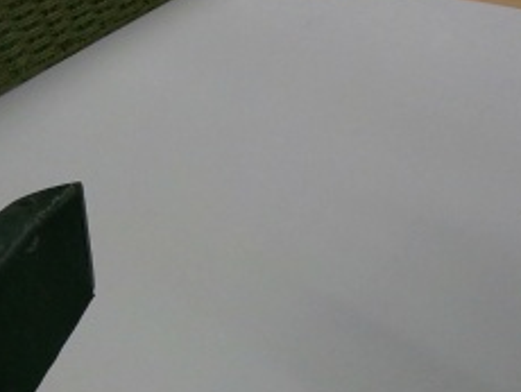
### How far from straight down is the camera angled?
45 degrees

